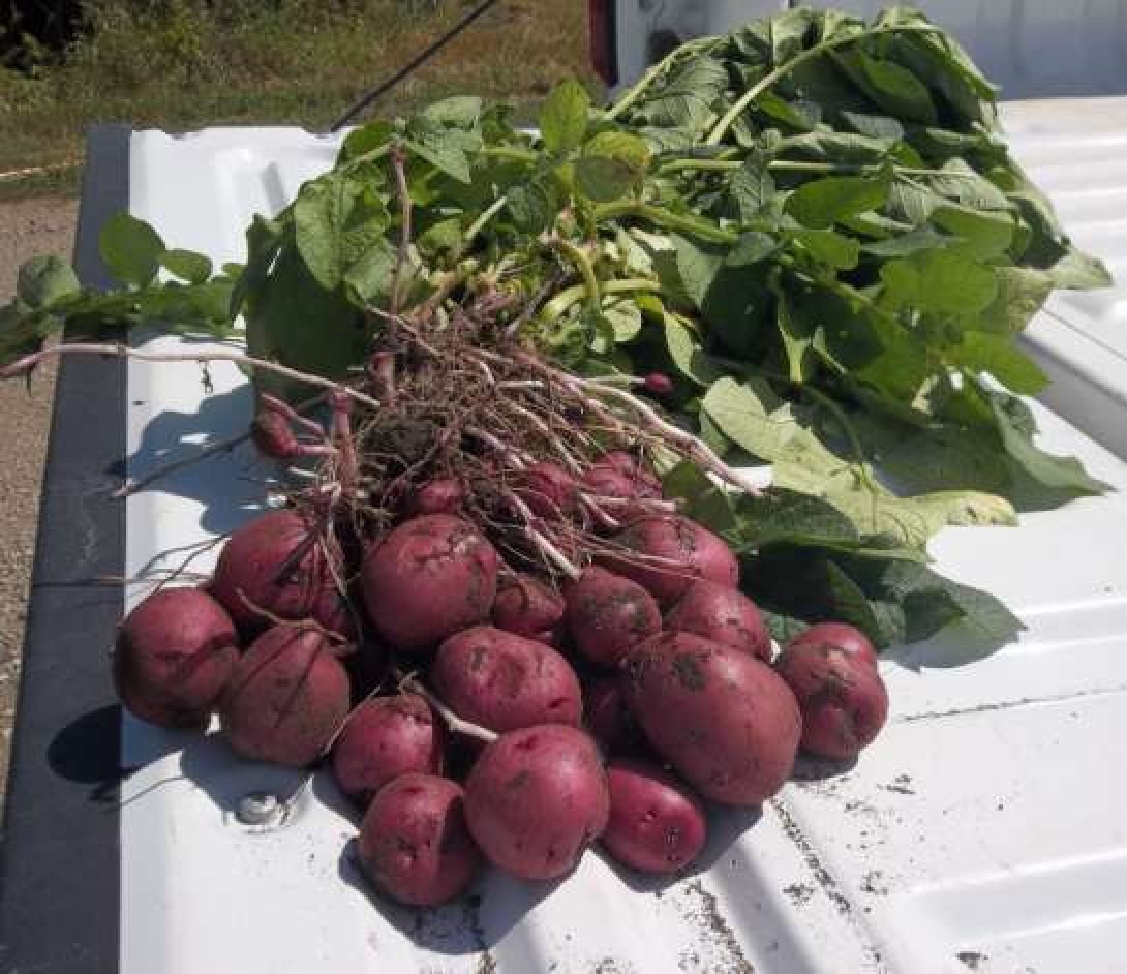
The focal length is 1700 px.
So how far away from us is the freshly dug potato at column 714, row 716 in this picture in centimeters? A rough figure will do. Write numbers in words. eighty-six centimetres
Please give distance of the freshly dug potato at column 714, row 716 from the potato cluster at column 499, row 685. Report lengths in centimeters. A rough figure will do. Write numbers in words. eleven centimetres
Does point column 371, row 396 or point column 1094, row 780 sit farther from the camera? point column 371, row 396
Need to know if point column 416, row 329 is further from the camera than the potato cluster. yes
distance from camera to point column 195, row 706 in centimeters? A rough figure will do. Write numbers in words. eighty-eight centimetres
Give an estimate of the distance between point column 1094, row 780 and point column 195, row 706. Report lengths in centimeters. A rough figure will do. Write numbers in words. forty-eight centimetres
